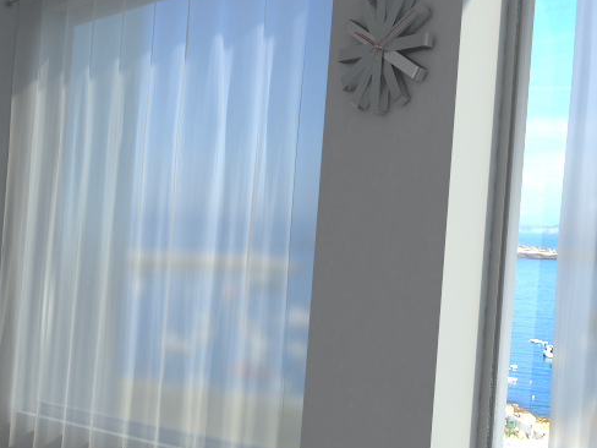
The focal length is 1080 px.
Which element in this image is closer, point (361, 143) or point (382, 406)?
point (382, 406)

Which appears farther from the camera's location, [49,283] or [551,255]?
[49,283]

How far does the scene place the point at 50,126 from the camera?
6.72 meters

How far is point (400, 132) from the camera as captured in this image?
13.8 ft

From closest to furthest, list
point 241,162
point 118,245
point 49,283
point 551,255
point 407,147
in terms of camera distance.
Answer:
point 551,255 → point 407,147 → point 241,162 → point 118,245 → point 49,283

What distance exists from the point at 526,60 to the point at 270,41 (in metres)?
1.35

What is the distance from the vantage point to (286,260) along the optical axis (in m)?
4.88

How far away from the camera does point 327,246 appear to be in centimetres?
449

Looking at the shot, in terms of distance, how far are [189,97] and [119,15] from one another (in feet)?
3.40

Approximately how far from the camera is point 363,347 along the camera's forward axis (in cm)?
424

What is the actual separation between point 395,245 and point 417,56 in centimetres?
72

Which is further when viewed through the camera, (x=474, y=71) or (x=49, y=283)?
(x=49, y=283)

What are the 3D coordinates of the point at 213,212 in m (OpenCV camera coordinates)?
(-0.40, -0.05, 5.32)

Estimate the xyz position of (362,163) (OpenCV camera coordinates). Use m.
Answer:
(0.26, -0.24, 4.37)

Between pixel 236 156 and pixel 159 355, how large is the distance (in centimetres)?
114

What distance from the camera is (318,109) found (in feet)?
15.5

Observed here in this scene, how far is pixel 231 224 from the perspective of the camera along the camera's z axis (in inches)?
203

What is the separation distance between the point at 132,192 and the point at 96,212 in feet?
1.13

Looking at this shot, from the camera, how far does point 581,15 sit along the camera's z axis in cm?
373

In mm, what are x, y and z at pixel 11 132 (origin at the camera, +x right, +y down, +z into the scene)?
(-1759, -551, 7036)

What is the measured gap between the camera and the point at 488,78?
13.5 ft

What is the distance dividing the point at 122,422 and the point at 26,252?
56.5 inches

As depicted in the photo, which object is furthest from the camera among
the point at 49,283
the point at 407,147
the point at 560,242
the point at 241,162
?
the point at 49,283
